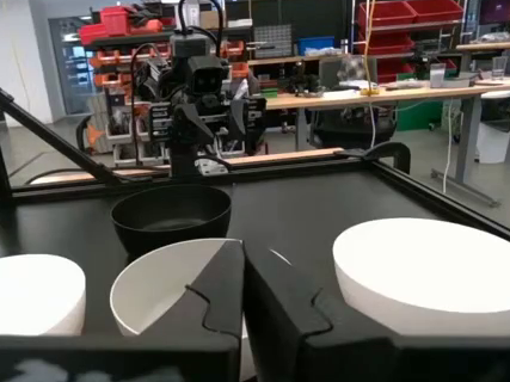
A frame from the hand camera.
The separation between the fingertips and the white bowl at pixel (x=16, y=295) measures 32.9 cm.
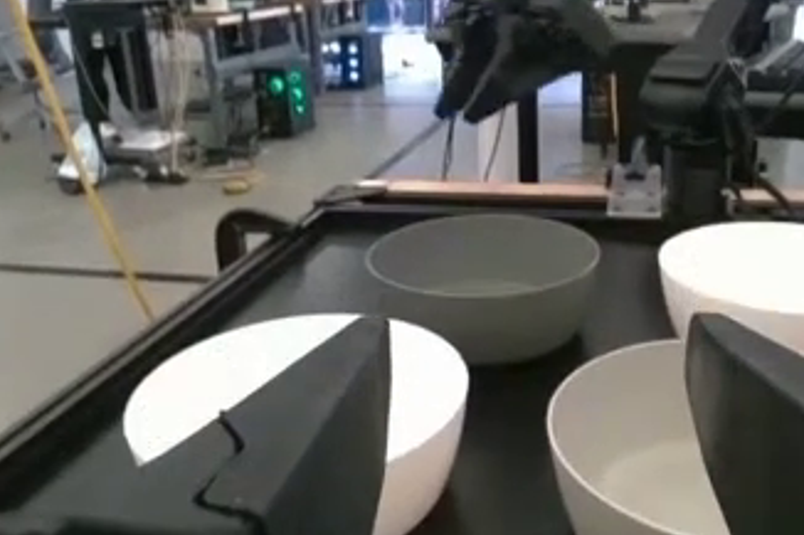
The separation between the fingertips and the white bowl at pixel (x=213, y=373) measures 35.6 cm.
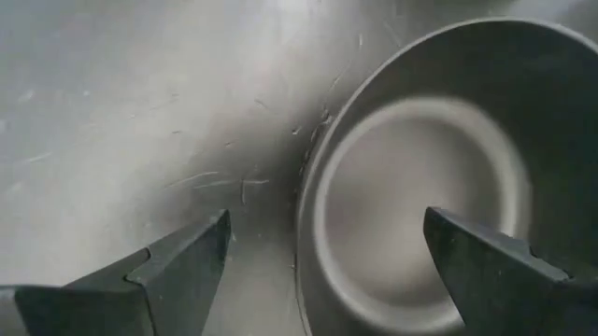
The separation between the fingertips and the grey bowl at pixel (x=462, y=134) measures 11.5 cm.
